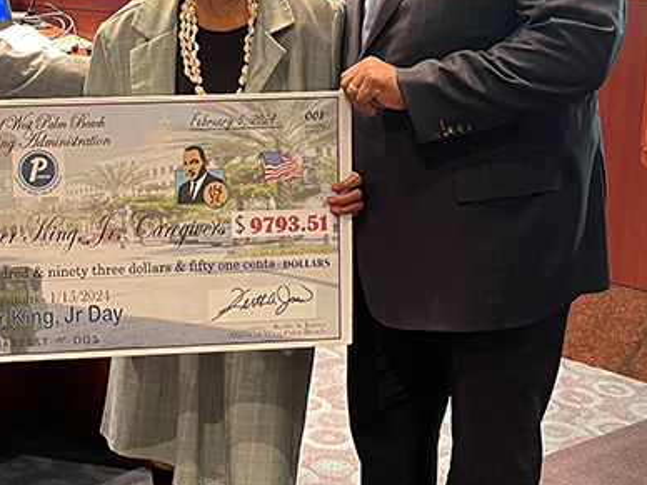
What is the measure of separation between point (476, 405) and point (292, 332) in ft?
1.13

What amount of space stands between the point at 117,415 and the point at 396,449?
50cm

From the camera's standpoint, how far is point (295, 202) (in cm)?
187

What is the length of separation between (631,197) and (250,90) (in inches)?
82.6

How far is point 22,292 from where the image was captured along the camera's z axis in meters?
1.81

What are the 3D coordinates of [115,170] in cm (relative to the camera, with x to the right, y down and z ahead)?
(-32, -11, 181)

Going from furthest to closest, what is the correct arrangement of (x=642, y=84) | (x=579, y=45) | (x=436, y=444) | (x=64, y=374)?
(x=642, y=84) > (x=64, y=374) > (x=436, y=444) > (x=579, y=45)

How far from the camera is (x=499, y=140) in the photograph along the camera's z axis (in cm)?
187

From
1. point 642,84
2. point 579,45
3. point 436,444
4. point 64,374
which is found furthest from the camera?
point 642,84

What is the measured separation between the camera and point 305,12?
195cm

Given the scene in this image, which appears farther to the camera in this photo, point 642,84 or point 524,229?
point 642,84

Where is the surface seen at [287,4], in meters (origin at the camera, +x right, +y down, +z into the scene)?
(-0.06, -0.39, 1.93)

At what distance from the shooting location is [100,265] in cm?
183

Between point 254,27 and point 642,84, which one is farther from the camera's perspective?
point 642,84

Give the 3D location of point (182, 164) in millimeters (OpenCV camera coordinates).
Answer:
(-219, -122, 1826)

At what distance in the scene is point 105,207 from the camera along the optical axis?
1817mm

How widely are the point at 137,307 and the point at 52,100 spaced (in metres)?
0.35

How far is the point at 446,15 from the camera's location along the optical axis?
183cm

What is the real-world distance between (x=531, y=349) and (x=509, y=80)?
0.48 metres

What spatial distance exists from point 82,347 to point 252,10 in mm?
614

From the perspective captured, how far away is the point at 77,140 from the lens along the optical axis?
1.79 meters

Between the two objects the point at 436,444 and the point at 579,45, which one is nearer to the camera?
the point at 579,45

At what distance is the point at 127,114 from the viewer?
1.79 metres
